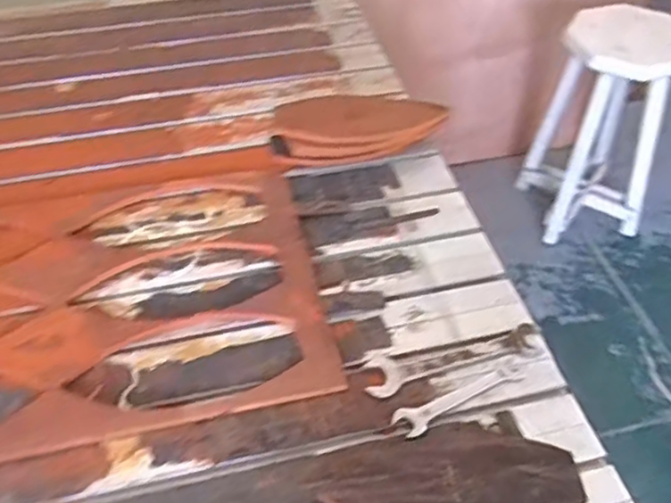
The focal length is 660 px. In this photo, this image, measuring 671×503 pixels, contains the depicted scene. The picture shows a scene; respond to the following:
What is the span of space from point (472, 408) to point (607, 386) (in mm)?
1143

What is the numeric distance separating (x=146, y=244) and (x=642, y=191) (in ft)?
5.20

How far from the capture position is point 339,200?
1.10m

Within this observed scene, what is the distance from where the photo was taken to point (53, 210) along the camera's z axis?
107.8 centimetres

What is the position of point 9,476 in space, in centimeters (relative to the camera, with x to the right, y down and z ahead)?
(-38.0, 26.2, 76.7)

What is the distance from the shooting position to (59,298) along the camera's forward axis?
3.176 feet

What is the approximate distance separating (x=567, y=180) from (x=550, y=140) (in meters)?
0.13

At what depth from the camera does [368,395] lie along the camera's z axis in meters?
0.84

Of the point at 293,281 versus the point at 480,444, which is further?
the point at 293,281

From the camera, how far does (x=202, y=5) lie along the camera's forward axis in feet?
5.08

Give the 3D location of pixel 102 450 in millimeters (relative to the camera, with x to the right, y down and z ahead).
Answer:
(-283, 242, 799)

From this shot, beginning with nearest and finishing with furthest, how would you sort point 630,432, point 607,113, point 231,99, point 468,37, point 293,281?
point 293,281, point 231,99, point 630,432, point 607,113, point 468,37

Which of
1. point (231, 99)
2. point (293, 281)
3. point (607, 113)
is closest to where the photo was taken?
point (293, 281)

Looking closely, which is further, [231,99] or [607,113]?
[607,113]

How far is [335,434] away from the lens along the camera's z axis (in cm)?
81.8

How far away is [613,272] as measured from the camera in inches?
77.69

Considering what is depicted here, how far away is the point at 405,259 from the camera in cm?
102.1

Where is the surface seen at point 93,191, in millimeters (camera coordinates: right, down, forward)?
(-407, -101, 1108)

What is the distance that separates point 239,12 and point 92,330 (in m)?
0.92

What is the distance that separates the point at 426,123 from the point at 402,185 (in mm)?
120

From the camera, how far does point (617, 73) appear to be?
1.70 meters

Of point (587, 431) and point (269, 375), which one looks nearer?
point (587, 431)

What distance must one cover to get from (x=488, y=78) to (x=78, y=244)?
1.61m
